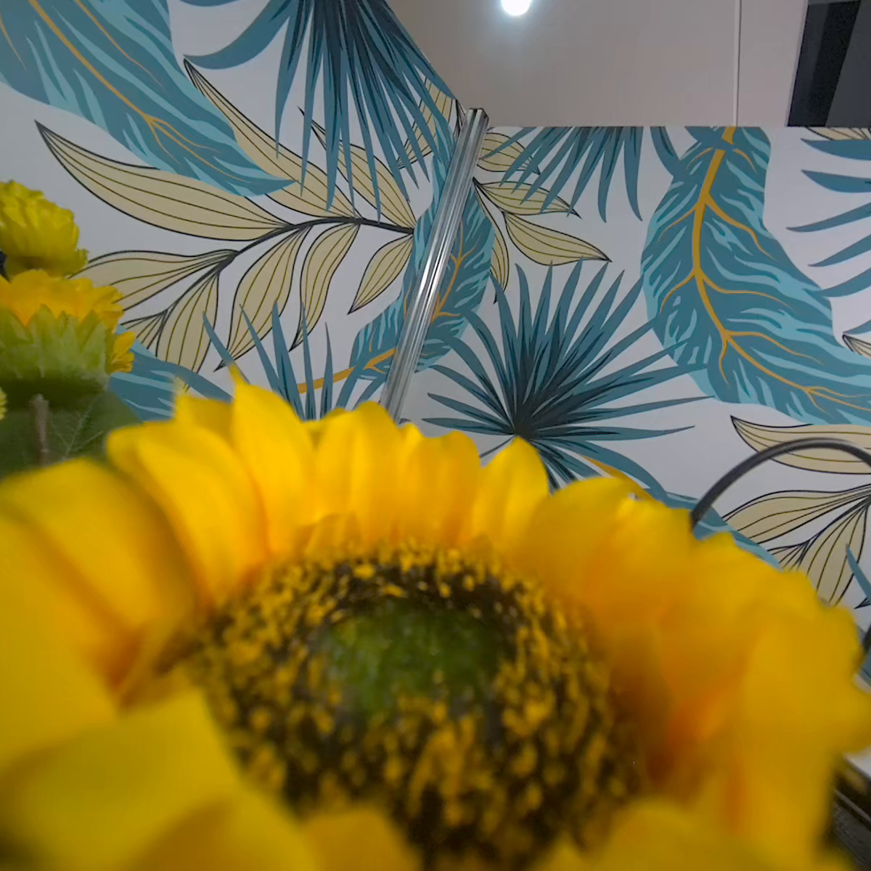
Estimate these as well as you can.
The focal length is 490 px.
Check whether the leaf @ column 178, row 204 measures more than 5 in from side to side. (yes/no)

No.

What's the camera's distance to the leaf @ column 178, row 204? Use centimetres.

54.5 cm.

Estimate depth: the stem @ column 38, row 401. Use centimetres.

22.3 cm.

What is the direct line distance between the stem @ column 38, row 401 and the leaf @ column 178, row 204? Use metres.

0.410 m.

